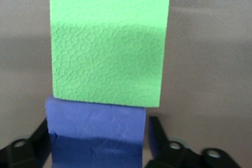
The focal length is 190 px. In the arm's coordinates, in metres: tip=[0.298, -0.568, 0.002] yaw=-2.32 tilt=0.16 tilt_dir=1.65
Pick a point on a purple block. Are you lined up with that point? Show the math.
Purple block: at (96, 134)
Going straight down, the gripper lands at: (102, 128)
Error right in the image ≈ 0.005 m (measured parallel to the ground, though from here the point appears left of the landing spot)
Error up in the image ≈ 0.027 m (measured parallel to the ground, though from here the point appears below the landing spot)
Image right, in the arm's axes = (cos(yaw), sin(yaw)) = (cos(-2.32), sin(-2.32)) = (-0.681, -0.732)
Image up, in the arm's axes = (-sin(yaw), cos(yaw)) = (0.732, -0.681)
Move = error right × image right + error up × image up = 0.005 × (-0.681, -0.732) + 0.027 × (0.732, -0.681) = (0.016, -0.022) m
Goal = tip + move = (0.298, -0.568) + (0.016, -0.022) = (0.314, -0.590) m
Length of the move = √(0.016² + (-0.022)²) = 0.027 m
Lined up (within 0.02 m)? 0.027 ≥ 0.02, so no
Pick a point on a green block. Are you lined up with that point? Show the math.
Green block: at (109, 46)
Going straight down, the gripper lands at: (102, 128)
Error right in the image ≈ 0.014 m
Error up in the image ≈ 0.079 m
Image right, in the arm's axes = (cos(yaw), sin(yaw)) = (cos(-2.32), sin(-2.32)) = (-0.681, -0.732)
Image up, in the arm's axes = (-sin(yaw), cos(yaw)) = (0.732, -0.681)
Move = error right × image right + error up × image up = 0.014 × (-0.681, -0.732) + 0.079 × (0.732, -0.681) = (0.048, -0.064) m
Goal = tip + move = (0.298, -0.568) + (0.048, -0.064) = (0.346, -0.632) m
Length of the move = √(0.048² + (-0.064)²) = 0.080 m
Lined up (within 0.02 m)? 0.080 ≥ 0.02, so no
